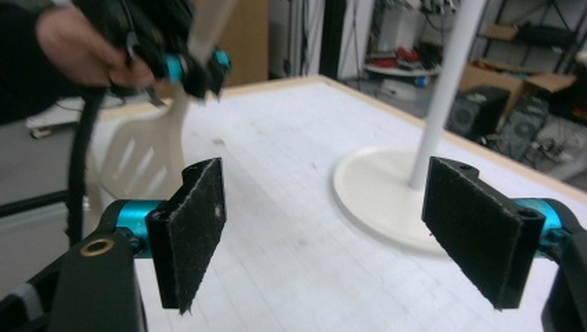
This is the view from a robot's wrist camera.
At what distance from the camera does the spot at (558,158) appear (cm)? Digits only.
167.0
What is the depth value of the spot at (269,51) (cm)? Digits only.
266.2
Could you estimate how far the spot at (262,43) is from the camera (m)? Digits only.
2.180
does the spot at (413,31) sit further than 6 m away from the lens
No.
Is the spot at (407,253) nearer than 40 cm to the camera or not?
Yes.
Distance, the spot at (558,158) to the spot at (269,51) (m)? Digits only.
2.190
